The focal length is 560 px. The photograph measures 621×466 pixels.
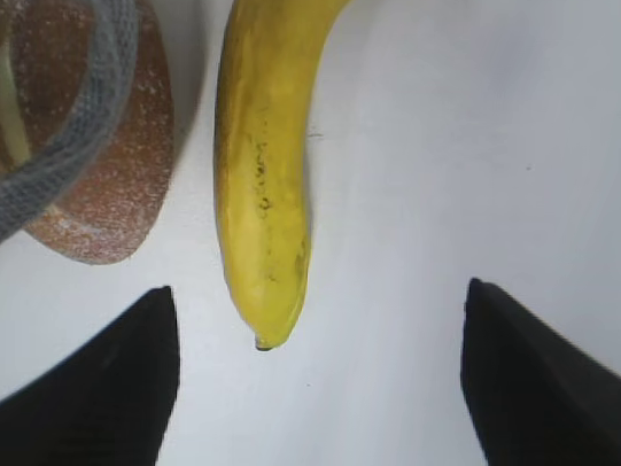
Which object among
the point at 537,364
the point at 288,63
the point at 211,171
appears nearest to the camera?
the point at 537,364

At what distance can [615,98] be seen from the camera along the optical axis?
0.24m

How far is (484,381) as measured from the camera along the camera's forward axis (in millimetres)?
109

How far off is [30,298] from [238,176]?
0.396ft

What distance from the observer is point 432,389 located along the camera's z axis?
279mm

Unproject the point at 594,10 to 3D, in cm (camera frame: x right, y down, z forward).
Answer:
(11.7, -9.2, 22.7)

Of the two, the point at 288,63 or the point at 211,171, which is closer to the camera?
the point at 288,63

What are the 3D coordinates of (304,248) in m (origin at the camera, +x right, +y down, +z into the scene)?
(-0.002, 0.006, 0.226)

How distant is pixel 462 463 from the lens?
0.29 m

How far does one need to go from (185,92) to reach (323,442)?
18.0 cm

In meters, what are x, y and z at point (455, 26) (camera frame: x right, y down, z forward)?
(0.059, -0.085, 0.227)

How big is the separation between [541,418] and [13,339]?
24.5 cm

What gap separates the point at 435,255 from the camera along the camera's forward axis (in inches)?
10.14

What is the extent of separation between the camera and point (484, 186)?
0.815ft

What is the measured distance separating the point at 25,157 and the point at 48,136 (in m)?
0.01

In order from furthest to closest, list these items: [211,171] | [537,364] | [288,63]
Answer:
[211,171]
[288,63]
[537,364]

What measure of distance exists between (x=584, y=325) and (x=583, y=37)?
13.4 cm

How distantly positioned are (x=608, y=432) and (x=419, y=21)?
0.631ft

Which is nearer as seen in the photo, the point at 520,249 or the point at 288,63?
the point at 288,63

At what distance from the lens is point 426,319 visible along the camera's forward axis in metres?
0.27

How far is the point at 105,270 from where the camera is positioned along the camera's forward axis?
0.832 ft

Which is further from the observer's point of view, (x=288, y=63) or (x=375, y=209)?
(x=375, y=209)

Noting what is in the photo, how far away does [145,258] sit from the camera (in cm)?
25.3
